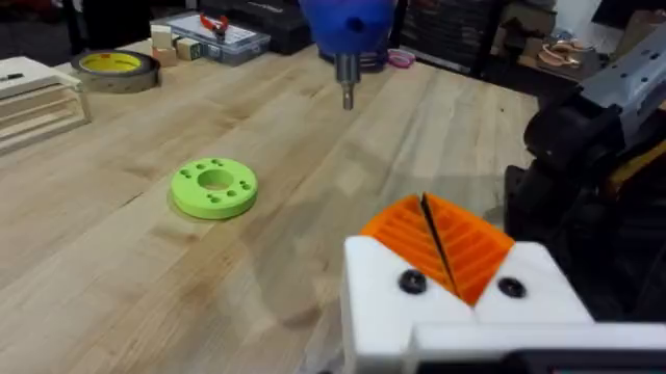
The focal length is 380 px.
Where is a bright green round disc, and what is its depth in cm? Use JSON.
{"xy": [213, 183], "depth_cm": 42.3}
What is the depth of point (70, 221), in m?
0.354
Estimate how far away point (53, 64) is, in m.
2.339
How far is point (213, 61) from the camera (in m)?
0.707
